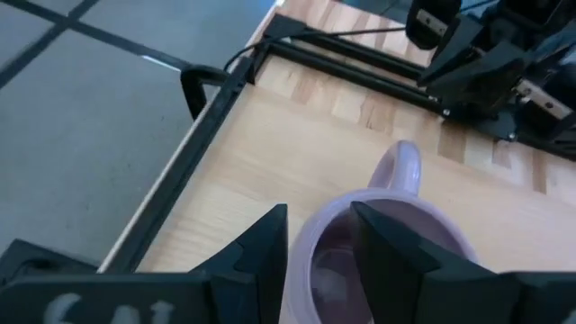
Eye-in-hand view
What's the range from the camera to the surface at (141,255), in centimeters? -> 19.8 centimeters
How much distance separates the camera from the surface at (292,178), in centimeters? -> 24.6 centimeters
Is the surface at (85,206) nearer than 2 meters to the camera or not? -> yes
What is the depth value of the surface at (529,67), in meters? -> 0.242 meters
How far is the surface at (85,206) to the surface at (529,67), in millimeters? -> 1382 millimeters
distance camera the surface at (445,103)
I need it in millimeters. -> 463 millimeters
